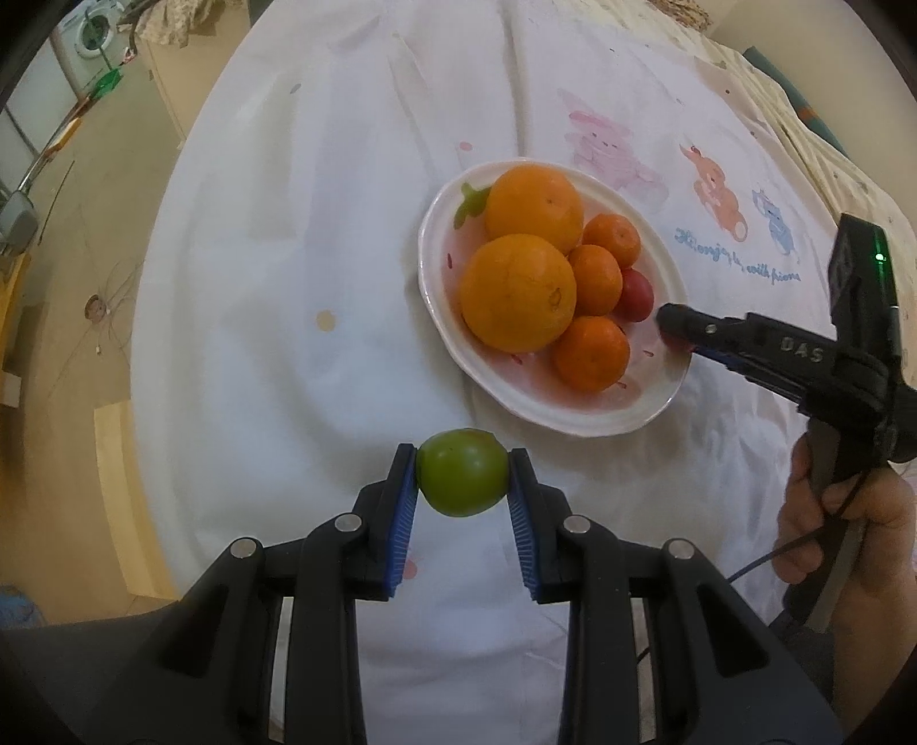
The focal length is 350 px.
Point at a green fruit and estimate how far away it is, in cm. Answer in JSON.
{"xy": [463, 466], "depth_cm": 10.5}
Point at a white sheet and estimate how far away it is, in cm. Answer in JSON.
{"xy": [326, 138], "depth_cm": 17.3}
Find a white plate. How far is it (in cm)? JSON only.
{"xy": [523, 384], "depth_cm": 19.3}
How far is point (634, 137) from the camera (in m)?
0.290
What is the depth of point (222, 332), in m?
0.139
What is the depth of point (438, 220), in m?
0.191
